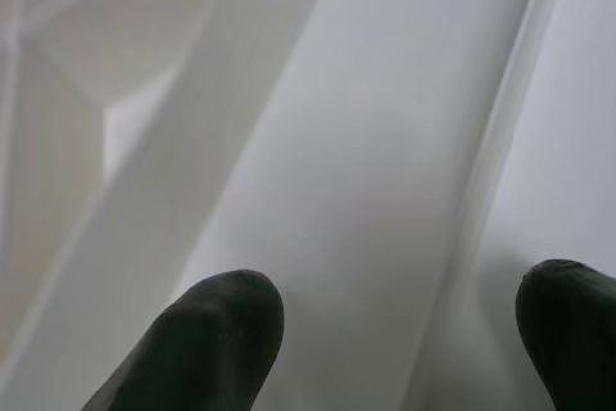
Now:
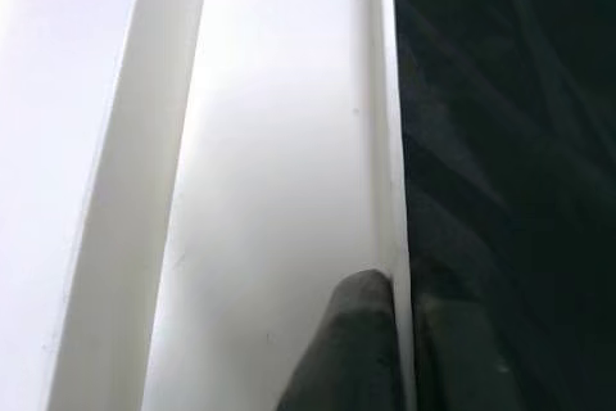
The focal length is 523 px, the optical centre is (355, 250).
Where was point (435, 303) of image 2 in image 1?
on the gripper
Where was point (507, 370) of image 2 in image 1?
on the gripper
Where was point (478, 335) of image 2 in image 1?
on the gripper
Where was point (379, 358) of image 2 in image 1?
on the gripper
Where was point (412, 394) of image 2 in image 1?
on the gripper
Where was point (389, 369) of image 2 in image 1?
on the gripper
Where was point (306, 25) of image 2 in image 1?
out of view
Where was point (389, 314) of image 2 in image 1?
on the gripper
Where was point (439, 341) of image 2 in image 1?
on the gripper
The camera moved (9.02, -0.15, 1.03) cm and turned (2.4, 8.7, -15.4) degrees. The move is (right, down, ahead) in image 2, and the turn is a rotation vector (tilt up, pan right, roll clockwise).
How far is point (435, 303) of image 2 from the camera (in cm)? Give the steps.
In image 1: it moves with the camera, so can't triangulate
Estimated depth ≈ 7.3 cm
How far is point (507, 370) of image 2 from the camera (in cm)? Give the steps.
In image 1: it moves with the camera, so can't triangulate
Estimated depth ≈ 6.6 cm
